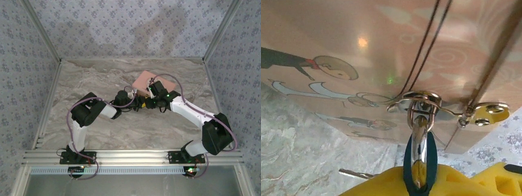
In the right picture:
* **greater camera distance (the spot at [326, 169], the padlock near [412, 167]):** spot at [326, 169]
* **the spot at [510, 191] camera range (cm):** 11.4
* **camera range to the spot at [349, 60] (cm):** 6.7
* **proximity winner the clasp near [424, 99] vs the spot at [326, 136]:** clasp near [424, 99]
